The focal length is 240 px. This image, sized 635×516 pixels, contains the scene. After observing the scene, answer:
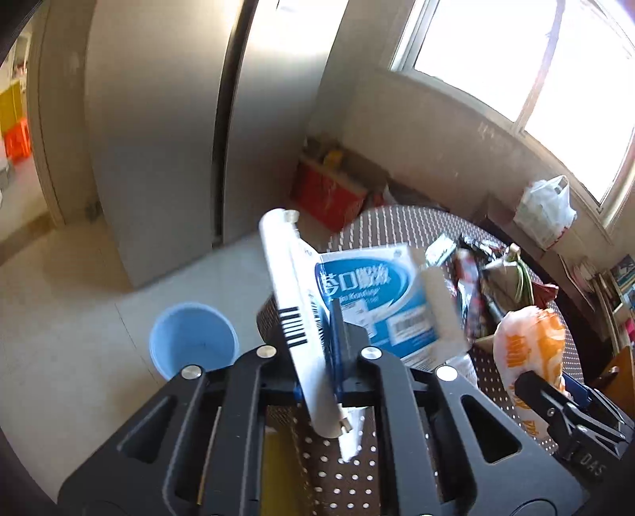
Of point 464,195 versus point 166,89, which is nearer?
point 166,89

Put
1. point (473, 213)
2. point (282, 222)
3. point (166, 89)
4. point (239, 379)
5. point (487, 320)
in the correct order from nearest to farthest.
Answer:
1. point (239, 379)
2. point (282, 222)
3. point (487, 320)
4. point (166, 89)
5. point (473, 213)

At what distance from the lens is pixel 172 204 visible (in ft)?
2.395

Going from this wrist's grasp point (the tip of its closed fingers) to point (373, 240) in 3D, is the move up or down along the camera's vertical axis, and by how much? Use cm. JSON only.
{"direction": "up", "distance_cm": 4.0}

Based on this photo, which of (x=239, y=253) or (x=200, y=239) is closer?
(x=200, y=239)

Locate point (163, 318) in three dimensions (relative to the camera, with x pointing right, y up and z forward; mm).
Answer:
(-420, -199, 543)

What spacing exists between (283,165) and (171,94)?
671 mm

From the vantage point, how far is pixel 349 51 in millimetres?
1074

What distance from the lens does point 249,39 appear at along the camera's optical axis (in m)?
0.518

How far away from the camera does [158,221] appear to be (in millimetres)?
715

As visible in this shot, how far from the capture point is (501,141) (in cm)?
84.4

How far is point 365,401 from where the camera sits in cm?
6.6

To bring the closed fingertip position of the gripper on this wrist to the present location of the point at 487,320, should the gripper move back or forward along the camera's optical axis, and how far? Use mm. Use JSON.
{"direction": "forward", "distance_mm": 90}

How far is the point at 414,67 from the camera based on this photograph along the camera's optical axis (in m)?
1.049

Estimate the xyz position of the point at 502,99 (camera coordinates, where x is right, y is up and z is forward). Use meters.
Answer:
(0.959, 0.755, 0.832)

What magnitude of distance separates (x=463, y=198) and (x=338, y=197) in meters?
0.670

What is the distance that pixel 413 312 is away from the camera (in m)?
0.165

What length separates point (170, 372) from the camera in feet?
1.816

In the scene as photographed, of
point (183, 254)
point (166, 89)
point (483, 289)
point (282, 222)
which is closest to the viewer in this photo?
point (282, 222)

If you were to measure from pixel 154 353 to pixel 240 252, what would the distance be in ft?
2.293

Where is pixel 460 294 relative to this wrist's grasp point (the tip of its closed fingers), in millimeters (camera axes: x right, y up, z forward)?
(161, -22, 110)

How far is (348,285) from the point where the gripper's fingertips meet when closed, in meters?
0.048

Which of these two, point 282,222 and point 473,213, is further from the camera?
point 473,213

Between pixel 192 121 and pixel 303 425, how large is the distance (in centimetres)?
76.7

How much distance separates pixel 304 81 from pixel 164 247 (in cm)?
85.3

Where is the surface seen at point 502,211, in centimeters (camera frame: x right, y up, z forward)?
(78.4, 14.2, 82.3)

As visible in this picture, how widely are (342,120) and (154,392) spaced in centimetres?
160.8
